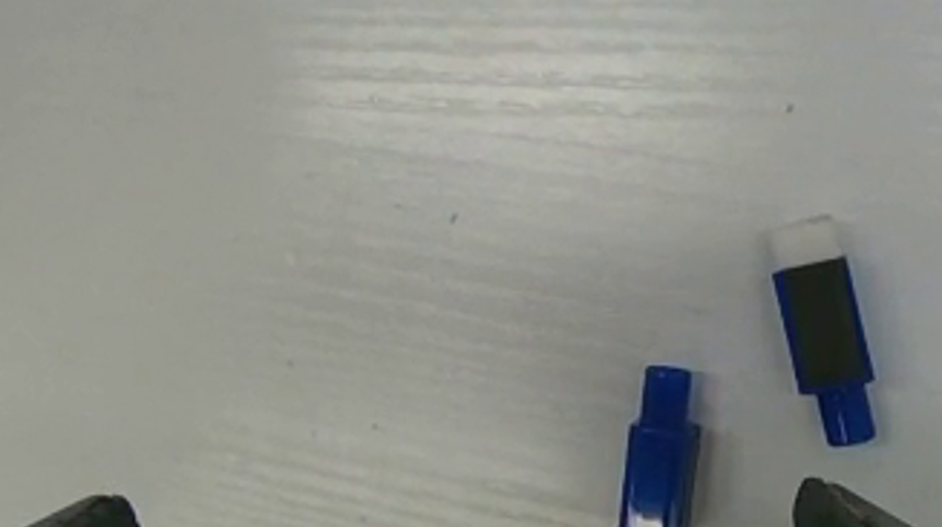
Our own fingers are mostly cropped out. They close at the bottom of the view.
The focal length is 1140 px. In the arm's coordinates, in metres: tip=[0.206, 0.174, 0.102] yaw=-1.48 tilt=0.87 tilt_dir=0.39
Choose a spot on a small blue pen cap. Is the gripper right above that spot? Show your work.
Small blue pen cap: at (664, 442)
Going straight down, the gripper lands at: (612, 447)
Offset right in the image ~ 0.012 m
Offset up in the image ~ 0.002 m
Image right, in the arm's axes = (cos(yaw), sin(yaw)) = (cos(-1.48), sin(-1.48)) = (0.091, -0.996)
Image up, in the arm's axes = (-sin(yaw), cos(yaw)) = (0.996, 0.091)
Move = offset right * image right + offset up * image up = 0.012 * (0.091, -0.996) + 0.002 * (0.996, 0.091) = (0.003, -0.012) m
Target = tip + move = (0.206, 0.174) + (0.003, -0.012) = (0.209, 0.162) m
Length of the move = sqrt(0.003**2 + (-0.012)**2) = 0.012 m
Lined up (within 0.02 m)? 0.012 < 0.02, so yes
